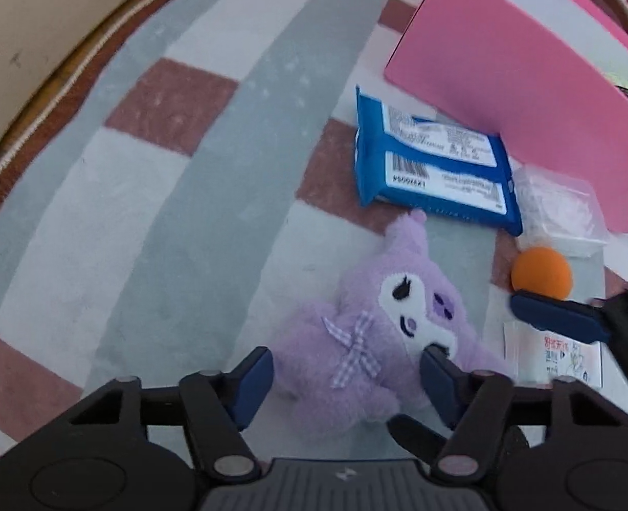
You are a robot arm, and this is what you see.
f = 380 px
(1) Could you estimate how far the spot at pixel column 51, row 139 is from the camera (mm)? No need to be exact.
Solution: 187 millimetres
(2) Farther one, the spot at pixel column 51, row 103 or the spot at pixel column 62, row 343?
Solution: the spot at pixel column 51, row 103
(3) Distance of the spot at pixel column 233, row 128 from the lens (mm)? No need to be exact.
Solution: 218 millimetres
